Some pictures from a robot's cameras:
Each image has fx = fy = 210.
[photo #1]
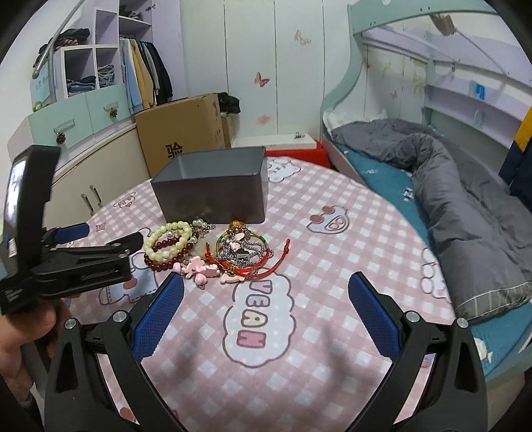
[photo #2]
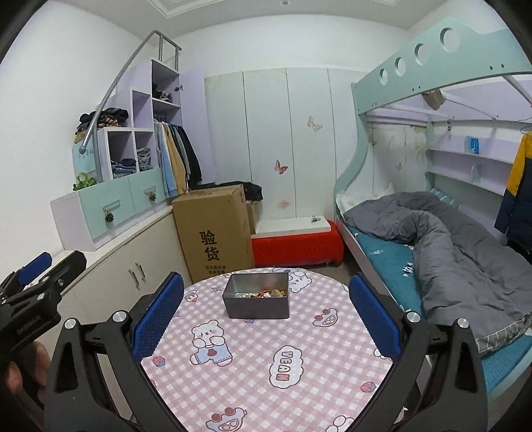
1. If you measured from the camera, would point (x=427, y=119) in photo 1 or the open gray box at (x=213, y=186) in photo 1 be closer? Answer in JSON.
{"value": "open gray box at (x=213, y=186) in photo 1"}
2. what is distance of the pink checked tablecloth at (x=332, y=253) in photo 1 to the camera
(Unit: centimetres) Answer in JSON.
{"value_cm": 21.0}
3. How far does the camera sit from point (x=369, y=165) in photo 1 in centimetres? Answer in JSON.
{"value_cm": 102.0}
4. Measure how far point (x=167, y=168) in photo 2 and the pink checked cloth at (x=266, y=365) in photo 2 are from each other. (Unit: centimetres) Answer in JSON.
{"value_cm": 138.9}
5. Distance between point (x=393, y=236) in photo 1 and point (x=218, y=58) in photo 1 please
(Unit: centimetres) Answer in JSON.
{"value_cm": 174.1}
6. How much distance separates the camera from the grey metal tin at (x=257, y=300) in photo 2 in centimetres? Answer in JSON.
{"value_cm": 40.7}
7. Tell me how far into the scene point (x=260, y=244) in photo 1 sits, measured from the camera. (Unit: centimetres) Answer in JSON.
{"value_cm": 22.7}
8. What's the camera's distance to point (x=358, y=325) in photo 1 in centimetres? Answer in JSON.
{"value_cm": 14.2}
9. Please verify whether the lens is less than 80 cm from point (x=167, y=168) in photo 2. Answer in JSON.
{"value": false}
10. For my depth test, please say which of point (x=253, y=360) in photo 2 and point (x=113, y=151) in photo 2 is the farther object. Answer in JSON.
{"value": "point (x=113, y=151) in photo 2"}
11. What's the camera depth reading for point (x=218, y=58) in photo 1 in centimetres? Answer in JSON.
{"value_cm": 125.1}
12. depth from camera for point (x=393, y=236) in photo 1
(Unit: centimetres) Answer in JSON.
{"value_cm": 21.9}
